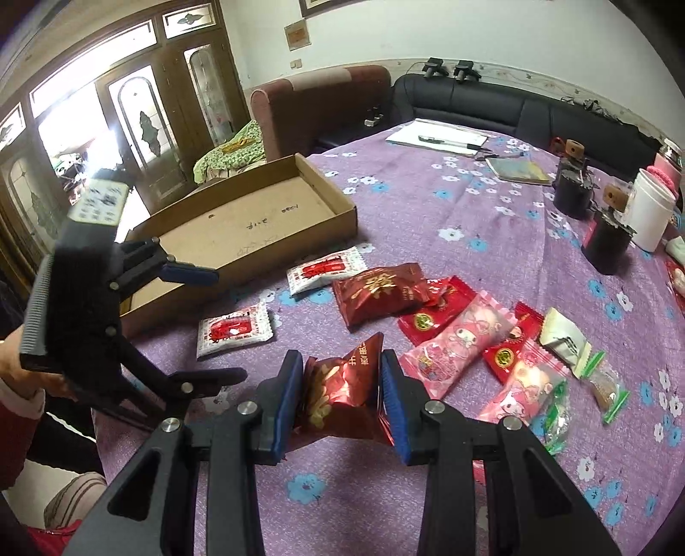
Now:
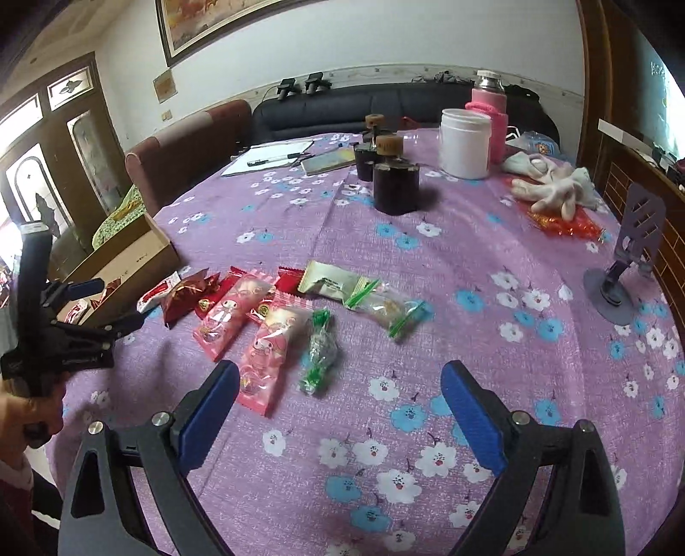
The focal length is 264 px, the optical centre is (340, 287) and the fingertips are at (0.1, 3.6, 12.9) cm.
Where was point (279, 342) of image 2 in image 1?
[533, 410]
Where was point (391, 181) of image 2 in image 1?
[608, 237]
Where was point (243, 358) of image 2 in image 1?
[484, 417]
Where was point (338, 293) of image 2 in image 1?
[574, 358]
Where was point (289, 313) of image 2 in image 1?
[544, 375]
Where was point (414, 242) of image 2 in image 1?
[618, 314]
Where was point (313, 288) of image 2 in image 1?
[553, 343]
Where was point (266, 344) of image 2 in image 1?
[519, 409]
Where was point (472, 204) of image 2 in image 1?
[655, 286]
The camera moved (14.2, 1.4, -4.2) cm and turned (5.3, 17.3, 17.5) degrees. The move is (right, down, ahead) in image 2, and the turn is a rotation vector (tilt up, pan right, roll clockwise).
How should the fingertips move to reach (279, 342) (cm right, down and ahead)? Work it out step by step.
Same point in image 1: (533, 410)
Lens distortion: too large to triangulate
Depth by eye ≈ 18.5 cm
Right of the camera ≈ -4.4 cm
Down from the camera ≈ 4.0 cm
From the fingertips = (right, down, depth) − fingertips = (-4.4, 4.0, 18.5) − (0.1, 3.6, 12.9) = (-4.5, 0.4, 5.6) cm
Between the fingers? no
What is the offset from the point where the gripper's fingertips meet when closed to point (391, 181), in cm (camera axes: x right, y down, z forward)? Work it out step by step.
Same point in image 1: (608, 237)
Lens distortion: too large to triangulate
Depth by eye ≈ 28.1 cm
Right of the camera ≈ 5.8 cm
Down from the camera ≈ -12.2 cm
From the fingertips = (right, down, depth) − fingertips = (5.8, -12.2, 28.1) − (0.1, 3.6, 12.9) = (5.7, -15.8, 15.2) cm
Between the fingers? no
